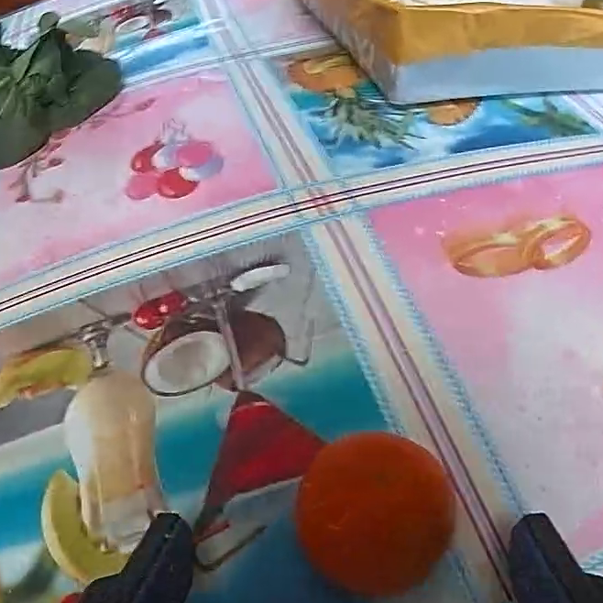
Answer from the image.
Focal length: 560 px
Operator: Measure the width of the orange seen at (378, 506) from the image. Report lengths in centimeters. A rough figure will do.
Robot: 3
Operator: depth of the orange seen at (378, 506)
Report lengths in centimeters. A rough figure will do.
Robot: 10
